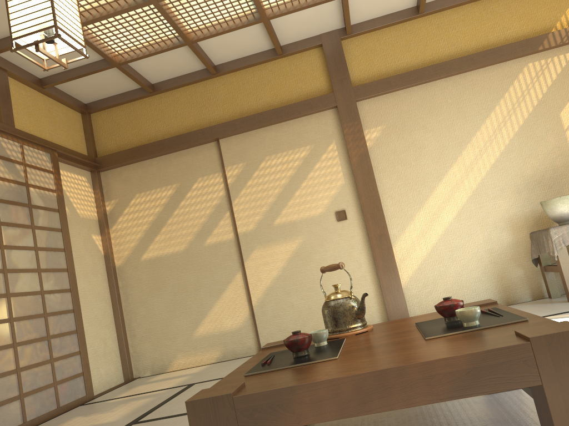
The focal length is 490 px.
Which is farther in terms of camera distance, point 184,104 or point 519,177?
point 184,104

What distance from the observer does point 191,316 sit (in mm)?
5038

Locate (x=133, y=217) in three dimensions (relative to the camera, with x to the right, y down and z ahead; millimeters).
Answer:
(-1615, 51, 5274)

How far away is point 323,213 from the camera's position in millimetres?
4880

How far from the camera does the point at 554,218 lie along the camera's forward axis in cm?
408

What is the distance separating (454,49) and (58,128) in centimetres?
398

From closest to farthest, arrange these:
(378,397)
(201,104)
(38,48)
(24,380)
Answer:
(378,397), (38,48), (24,380), (201,104)

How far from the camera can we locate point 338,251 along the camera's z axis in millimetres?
4812

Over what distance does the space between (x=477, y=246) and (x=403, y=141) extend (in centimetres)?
121

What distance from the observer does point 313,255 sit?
485 centimetres

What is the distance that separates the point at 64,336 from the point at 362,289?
267 centimetres

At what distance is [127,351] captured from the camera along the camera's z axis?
16.6 feet

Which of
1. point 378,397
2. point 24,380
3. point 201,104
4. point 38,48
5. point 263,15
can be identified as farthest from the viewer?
point 201,104

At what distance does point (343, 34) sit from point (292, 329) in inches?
118

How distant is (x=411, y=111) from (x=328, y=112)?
82 centimetres

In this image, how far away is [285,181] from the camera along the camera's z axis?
196 inches

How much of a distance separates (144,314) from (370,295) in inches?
92.0

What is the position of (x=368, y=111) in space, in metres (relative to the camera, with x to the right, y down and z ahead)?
(0.84, -1.01, 4.90)

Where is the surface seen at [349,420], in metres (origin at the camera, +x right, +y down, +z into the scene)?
(0.27, 0.85, 2.01)

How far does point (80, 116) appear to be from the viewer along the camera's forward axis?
17.7ft

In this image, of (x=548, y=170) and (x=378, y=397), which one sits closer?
(x=378, y=397)

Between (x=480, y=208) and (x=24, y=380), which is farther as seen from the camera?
(x=480, y=208)

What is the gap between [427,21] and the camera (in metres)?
4.89
